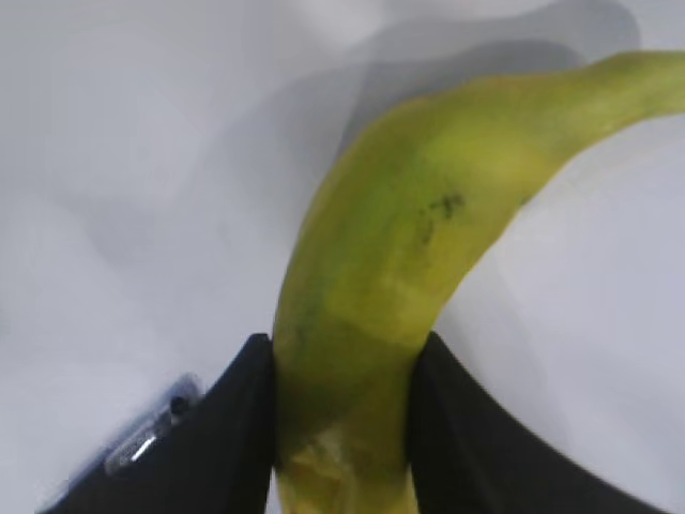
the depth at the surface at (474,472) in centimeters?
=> 7 centimeters
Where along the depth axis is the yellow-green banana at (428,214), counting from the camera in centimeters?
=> 9 centimeters
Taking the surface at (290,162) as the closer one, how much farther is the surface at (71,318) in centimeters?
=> 2 centimeters
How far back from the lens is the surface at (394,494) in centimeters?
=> 10 centimeters
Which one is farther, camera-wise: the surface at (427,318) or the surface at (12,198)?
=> the surface at (12,198)
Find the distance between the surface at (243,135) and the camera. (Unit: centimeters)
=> 13 centimeters
